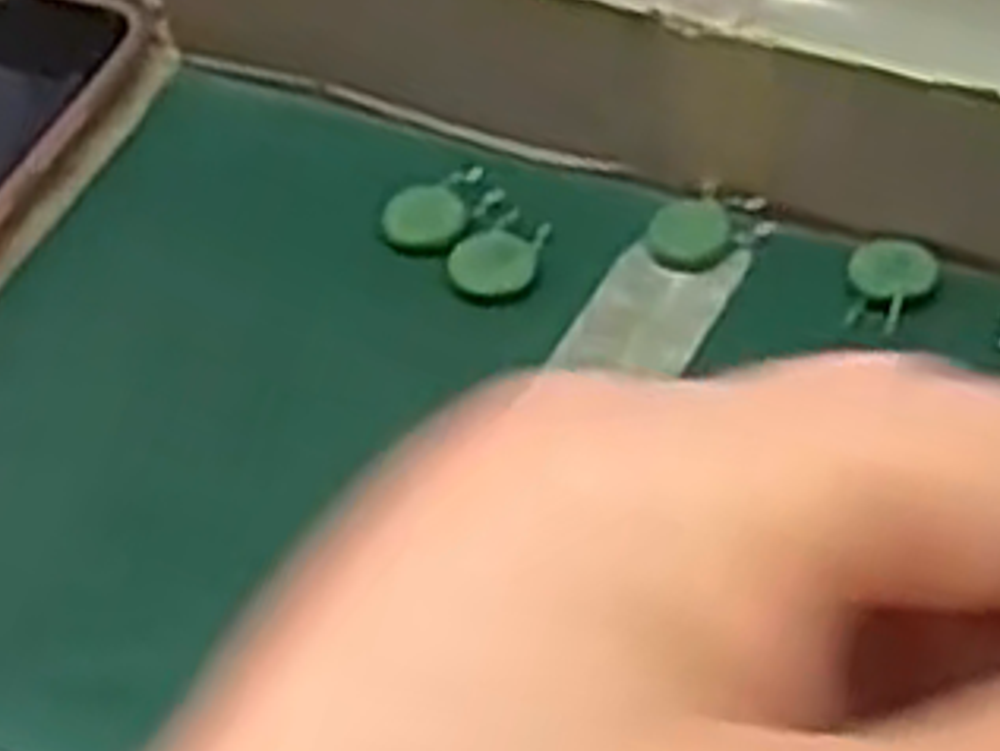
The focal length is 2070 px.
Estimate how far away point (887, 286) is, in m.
0.400
